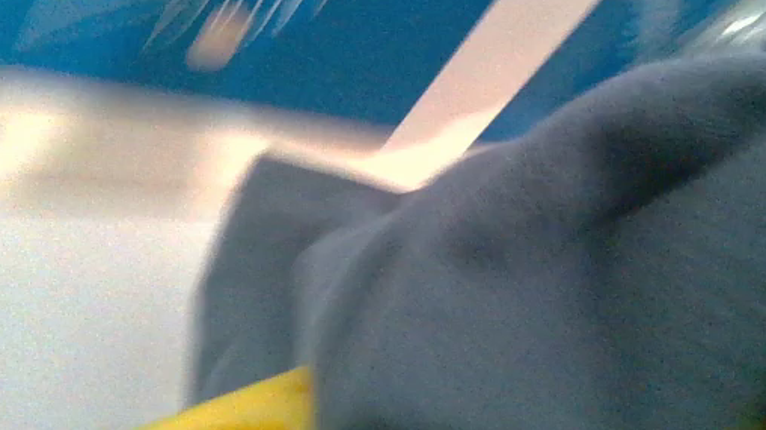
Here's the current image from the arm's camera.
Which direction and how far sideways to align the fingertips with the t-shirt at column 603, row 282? 1.6 centimetres to the right.
